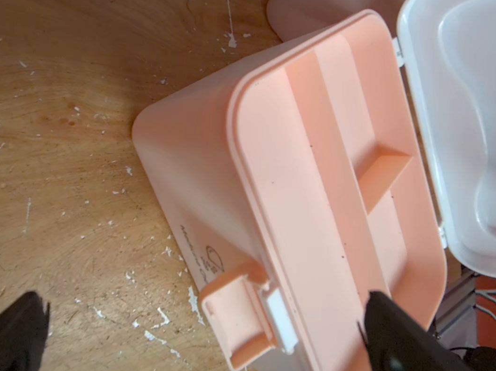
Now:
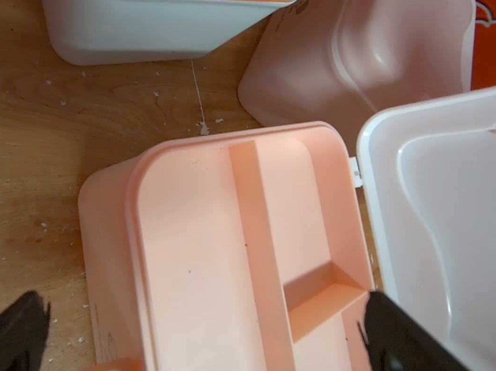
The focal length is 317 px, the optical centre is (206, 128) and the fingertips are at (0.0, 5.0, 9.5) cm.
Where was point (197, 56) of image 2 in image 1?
out of view
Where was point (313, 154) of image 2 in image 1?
[353, 51]
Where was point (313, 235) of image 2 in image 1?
[361, 120]
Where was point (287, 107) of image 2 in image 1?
[327, 11]
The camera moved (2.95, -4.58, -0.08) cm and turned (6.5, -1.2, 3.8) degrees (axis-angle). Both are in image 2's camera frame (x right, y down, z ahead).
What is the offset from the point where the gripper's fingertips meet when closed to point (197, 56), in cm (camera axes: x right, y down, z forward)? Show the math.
Match in image 1: out of view, so can't triangulate
Depth ≈ 30.6 cm
Right of the camera ≈ -0.9 cm
Down from the camera ≈ -6.5 cm
Offset = (right, down, depth) - fingertips = (-0.9, -6.5, 30.6) - (0.0, 5.0, 9.5) = (-0.9, -11.5, 21.1) cm
Between the fingers? no
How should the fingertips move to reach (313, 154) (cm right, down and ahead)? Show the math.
Match in image 1: (353, 51)
Lens distortion: small, but non-square pixels can throw off triangulation
Depth ≈ 22.3 cm
Right of the camera = (x - centre x) · depth / focal length = (313 - 206) · 22.3 / 317 = 7.5 cm
Down from the camera = (y - centre y) · depth / focal length = (154 - 128) · 22.3 / 317 = 1.8 cm
Offset = (right, down, depth) - fingertips = (7.5, 1.8, 22.3) - (0.0, 5.0, 9.5) = (7.5, -3.2, 12.8) cm
Between the fingers? no
